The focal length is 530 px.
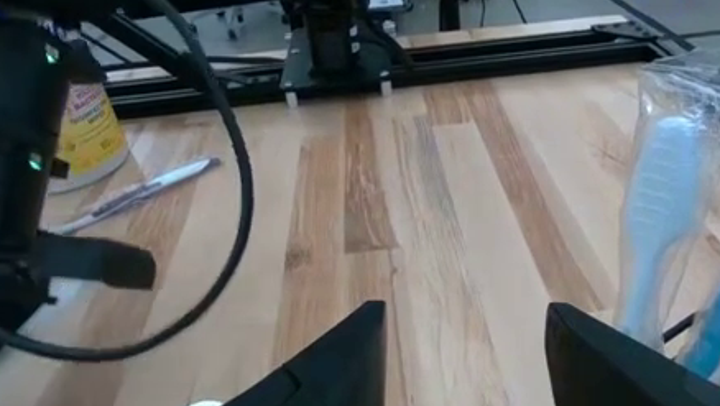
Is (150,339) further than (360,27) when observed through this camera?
No

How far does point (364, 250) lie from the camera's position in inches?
15.45

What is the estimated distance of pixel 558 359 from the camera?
0.091 metres

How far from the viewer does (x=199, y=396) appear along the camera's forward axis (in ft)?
1.002

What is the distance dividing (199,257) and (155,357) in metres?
0.094

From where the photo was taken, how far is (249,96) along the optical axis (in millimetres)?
632

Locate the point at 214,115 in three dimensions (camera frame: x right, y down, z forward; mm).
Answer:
(-161, -97, 624)

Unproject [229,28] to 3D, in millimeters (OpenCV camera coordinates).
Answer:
(-830, -1122, 3611)

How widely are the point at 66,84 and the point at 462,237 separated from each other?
266mm

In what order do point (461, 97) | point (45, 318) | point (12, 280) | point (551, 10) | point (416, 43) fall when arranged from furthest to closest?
point (551, 10), point (416, 43), point (461, 97), point (45, 318), point (12, 280)

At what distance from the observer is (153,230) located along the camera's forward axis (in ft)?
1.471

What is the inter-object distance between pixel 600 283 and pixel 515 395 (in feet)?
0.348

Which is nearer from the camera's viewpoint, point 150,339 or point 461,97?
point 150,339

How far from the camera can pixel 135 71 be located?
0.745m

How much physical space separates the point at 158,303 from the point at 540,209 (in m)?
0.285

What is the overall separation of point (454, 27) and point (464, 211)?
117.5cm

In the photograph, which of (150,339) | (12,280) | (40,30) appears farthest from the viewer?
(150,339)

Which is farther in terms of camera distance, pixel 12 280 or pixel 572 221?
pixel 572 221

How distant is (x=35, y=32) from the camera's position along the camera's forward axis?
30.4 centimetres

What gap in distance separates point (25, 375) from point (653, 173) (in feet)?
1.198

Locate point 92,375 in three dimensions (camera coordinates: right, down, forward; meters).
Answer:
(-0.158, 0.103, 0.330)

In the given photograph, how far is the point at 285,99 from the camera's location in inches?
24.83

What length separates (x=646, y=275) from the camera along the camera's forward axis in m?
0.123
